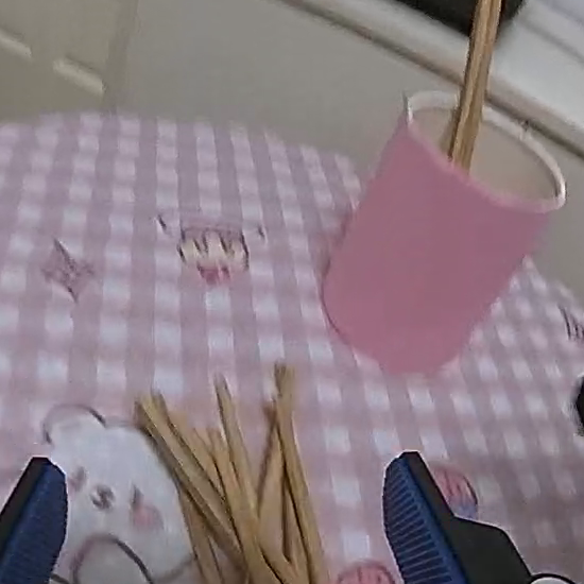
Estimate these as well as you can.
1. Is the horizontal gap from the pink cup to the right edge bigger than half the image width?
no
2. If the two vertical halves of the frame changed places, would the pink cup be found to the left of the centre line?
yes
